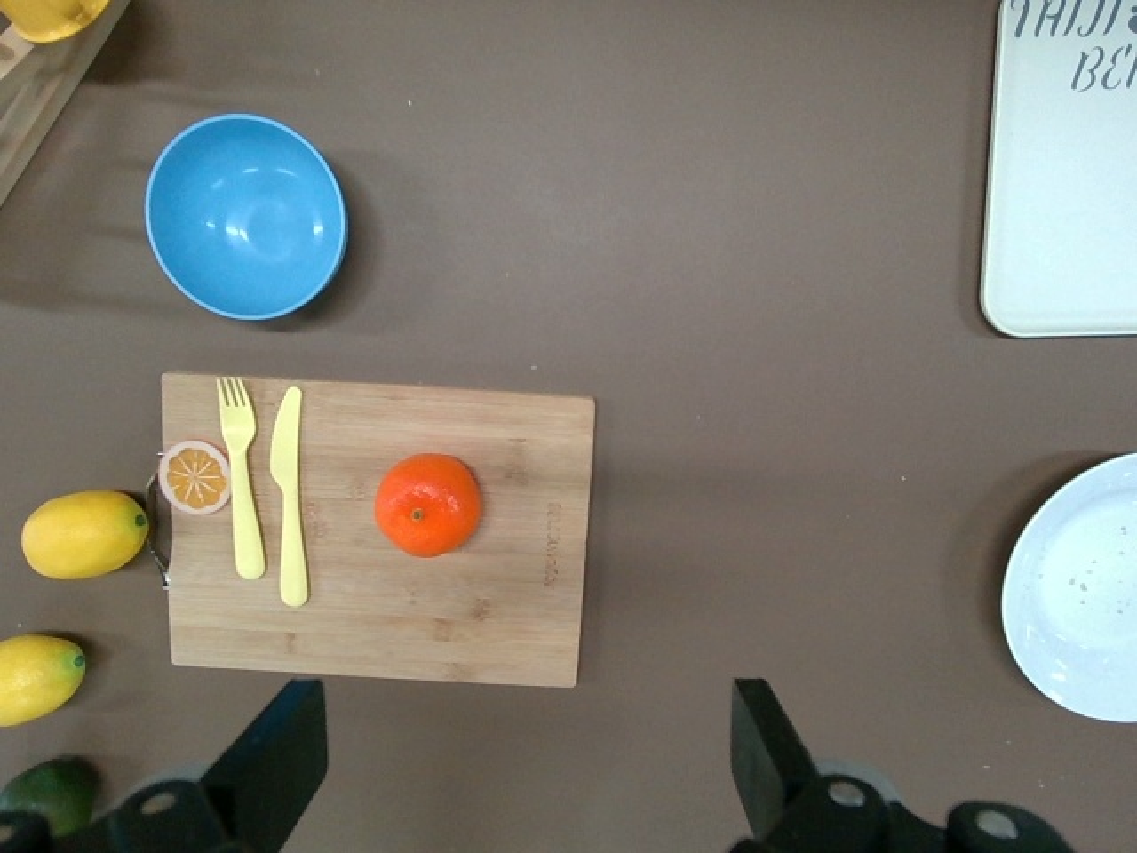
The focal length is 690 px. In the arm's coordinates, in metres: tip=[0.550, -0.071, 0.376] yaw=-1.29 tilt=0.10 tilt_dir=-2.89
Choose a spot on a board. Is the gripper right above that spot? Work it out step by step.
Board: at (514, 589)
Going straight down, the gripper lands at: (561, 425)
Error right in the image ≈ -0.041 m
Error up in the image ≈ -0.132 m
Image right, in the arm's axes = (cos(yaw), sin(yaw)) = (cos(-1.29), sin(-1.29)) = (0.277, -0.961)
Image up, in the arm's axes = (-sin(yaw), cos(yaw)) = (0.961, 0.277)
Move = error right · image right + error up · image up = -0.041 · (0.277, -0.961) + (-0.132) · (0.961, 0.277) = (-0.138, 0.003) m
Goal = tip + move = (0.550, -0.071) + (-0.138, 0.003) = (0.412, -0.068) m
Length of the move = √((-0.138)² + 0.003²) = 0.138 m
Lined up (within 0.02 m)? 0.138 ≥ 0.02, so no
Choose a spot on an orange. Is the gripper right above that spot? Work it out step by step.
Orange: at (427, 503)
Going straight down, the gripper lands at: (561, 425)
Error right in the image ≈ -0.094 m
Error up in the image ≈ -0.043 m
Image right, in the arm's axes = (cos(yaw), sin(yaw)) = (cos(-1.29), sin(-1.29)) = (0.277, -0.961)
Image up, in the arm's axes = (-sin(yaw), cos(yaw)) = (0.961, 0.277)
Move = error right · image right + error up · image up = -0.094 · (0.277, -0.961) + (-0.043) · (0.961, 0.277) = (-0.067, 0.078) m
Goal = tip + move = (0.550, -0.071) + (-0.067, 0.078) = (0.483, 0.007) m
Length of the move = √((-0.067)² + 0.078²) = 0.103 m
Lined up (within 0.02 m)? 0.103 ≥ 0.02, so no
